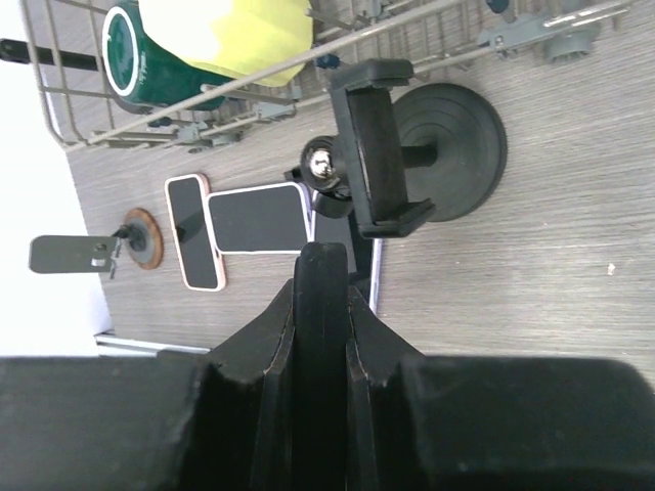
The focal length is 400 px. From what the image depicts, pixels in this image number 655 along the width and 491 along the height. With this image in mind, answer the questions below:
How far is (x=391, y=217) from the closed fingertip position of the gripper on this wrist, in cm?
4.9

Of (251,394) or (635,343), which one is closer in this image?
(251,394)

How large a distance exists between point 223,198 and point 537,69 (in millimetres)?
340

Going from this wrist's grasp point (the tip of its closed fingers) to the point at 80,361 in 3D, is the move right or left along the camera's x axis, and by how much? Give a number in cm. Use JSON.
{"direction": "left", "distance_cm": 1.8}

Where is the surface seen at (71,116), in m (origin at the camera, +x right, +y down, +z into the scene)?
(-0.252, -0.126, 0.388)

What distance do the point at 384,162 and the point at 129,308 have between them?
62.6 centimetres

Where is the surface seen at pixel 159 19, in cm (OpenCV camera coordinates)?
(-11.6, -15.3, 27.0)

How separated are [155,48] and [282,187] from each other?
168 mm

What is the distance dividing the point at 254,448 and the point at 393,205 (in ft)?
0.444

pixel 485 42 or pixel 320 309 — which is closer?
pixel 320 309

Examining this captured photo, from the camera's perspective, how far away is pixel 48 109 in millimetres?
370

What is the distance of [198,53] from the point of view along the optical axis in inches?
10.97

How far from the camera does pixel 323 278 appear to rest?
0.101 m

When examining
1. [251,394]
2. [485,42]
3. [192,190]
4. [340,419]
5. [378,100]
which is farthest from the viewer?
[192,190]

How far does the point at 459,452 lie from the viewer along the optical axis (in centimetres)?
2.9

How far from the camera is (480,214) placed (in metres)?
0.327

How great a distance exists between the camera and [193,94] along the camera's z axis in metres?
0.362

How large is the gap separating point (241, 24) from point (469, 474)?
30.8 cm

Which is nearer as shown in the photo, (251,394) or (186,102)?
(251,394)

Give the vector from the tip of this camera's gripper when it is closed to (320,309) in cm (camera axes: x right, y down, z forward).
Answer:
(0.1, -0.2, -5.2)

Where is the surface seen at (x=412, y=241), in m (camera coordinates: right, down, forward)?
(0.076, -0.003, 0.365)

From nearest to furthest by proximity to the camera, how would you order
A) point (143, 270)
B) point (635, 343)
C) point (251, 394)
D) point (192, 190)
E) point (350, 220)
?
point (251, 394)
point (635, 343)
point (350, 220)
point (192, 190)
point (143, 270)

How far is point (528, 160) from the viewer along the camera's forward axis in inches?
11.77

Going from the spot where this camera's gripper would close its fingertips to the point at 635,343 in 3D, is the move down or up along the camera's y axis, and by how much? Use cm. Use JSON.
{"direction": "down", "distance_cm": 5.3}

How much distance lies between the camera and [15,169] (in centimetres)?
67.1

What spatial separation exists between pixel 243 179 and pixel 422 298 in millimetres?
241

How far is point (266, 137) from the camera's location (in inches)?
16.93
